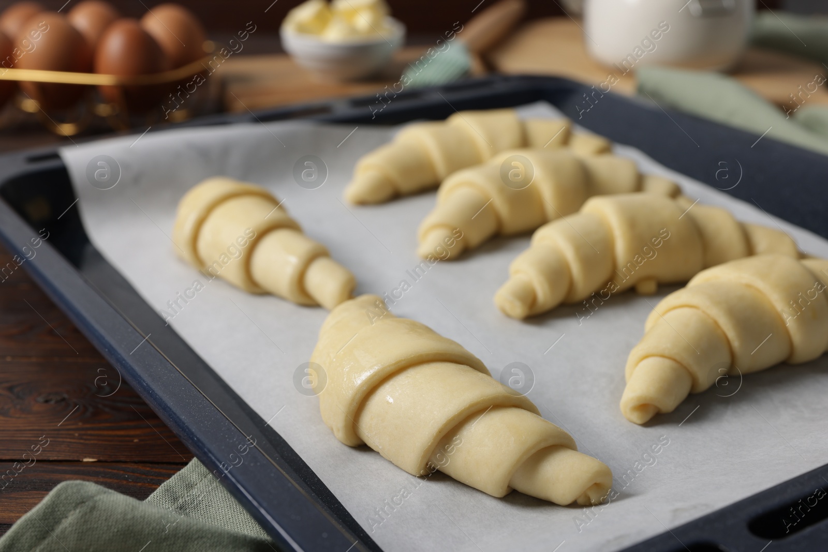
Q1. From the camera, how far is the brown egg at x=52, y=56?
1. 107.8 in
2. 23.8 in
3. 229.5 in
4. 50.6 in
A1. 2.

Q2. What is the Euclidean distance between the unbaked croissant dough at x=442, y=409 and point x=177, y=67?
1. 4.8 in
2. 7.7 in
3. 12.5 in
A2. 3.

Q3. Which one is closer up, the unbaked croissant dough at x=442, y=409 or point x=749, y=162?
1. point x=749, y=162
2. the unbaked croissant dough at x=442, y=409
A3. 2.

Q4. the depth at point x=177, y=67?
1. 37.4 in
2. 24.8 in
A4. 2.

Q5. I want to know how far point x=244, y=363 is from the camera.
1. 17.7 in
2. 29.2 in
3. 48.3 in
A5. 1.

